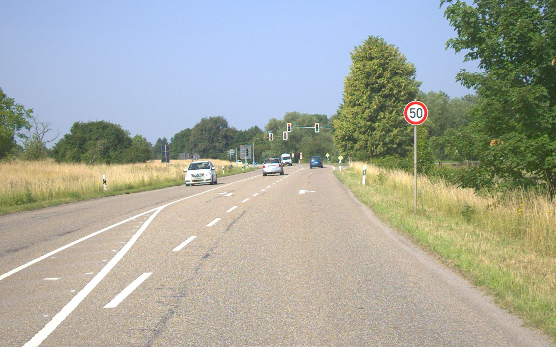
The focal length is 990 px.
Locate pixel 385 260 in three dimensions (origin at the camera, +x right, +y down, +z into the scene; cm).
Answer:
(164, 135, 1493)

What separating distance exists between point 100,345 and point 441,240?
9476 millimetres

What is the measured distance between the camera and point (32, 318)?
31.1 ft

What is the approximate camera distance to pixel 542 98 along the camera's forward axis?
2195cm

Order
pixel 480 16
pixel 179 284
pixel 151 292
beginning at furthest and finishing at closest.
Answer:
pixel 480 16 > pixel 179 284 > pixel 151 292

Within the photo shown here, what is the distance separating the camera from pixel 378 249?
54.1ft

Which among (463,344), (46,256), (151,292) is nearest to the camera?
(463,344)

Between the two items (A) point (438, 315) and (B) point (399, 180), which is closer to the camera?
(A) point (438, 315)

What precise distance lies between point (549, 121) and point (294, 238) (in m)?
7.04

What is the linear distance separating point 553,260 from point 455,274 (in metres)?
2.73

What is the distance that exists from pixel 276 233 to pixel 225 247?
313 centimetres

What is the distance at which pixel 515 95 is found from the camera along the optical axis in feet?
72.3

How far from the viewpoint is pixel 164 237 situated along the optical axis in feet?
62.7

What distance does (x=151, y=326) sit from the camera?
29.3 ft

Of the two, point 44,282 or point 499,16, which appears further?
point 499,16

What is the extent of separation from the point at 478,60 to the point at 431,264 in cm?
1161

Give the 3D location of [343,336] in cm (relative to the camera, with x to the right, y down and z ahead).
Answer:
(58, 144, 862)

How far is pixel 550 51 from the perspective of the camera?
2193 centimetres

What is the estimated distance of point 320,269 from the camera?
1356 centimetres

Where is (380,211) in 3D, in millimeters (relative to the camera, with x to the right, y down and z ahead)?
(2900, 1136, 27495)

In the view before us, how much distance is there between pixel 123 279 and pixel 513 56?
14276 millimetres

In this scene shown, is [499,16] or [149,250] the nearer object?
[149,250]

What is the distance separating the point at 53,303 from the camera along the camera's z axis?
34.5ft
